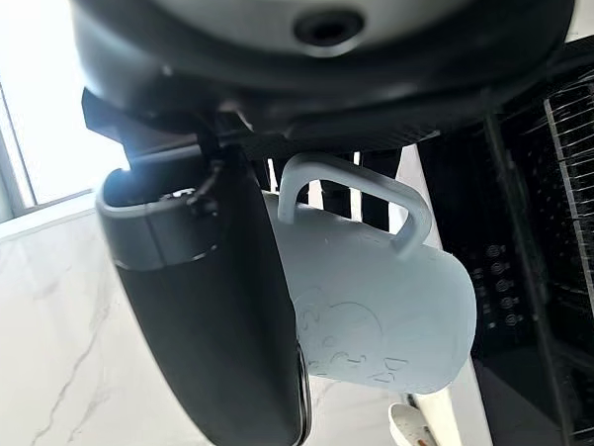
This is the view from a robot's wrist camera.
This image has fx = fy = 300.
Query: Can you see whether point 32,435 or point 304,304 is farther from the camera? Format: JSON
Result: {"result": "point 32,435"}
Query: At what distance from the camera does point 208,263 appear? (Unit: m) A rough figure will do. Format: JSON
Result: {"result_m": 0.06}
Query: Point 572,389 vs point 371,356: is the first one farther from the camera? Format: JSON
Result: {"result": true}
Query: is point 146,272 closer than 0.03 meters to the camera
Format: JSON
Result: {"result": false}
Query: Is it more than 0.2 meters from the camera to point 562,157? Format: JSON
Result: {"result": true}
Query: Distance from point 304,304 to point 32,435? (Unit: m) A rough figure will do. Format: JSON
Result: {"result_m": 1.16}
Query: Point 572,389 to point 208,263, how far? (Unit: m) A rough figure will do. Format: JSON
Result: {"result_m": 0.58}
